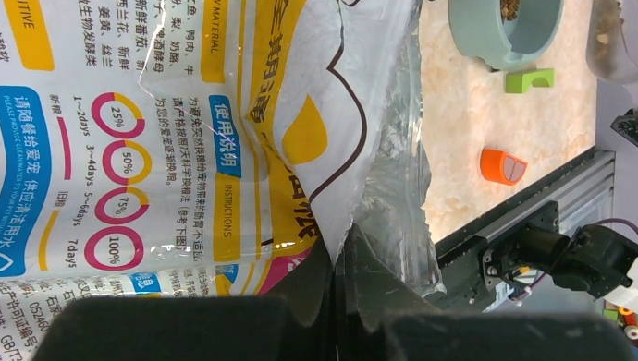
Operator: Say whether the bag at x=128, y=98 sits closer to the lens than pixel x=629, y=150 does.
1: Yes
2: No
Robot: 1
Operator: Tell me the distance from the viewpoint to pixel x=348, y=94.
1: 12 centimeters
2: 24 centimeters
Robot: 1
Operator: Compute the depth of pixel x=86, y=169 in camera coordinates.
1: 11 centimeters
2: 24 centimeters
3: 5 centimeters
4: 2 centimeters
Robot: 2
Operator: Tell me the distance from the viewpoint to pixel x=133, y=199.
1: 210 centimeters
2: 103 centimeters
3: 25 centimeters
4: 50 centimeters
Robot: 3
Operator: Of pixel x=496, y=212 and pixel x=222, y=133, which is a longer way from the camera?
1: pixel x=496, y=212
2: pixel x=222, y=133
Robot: 1
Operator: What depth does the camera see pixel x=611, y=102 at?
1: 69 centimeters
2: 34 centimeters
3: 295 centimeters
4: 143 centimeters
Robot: 1
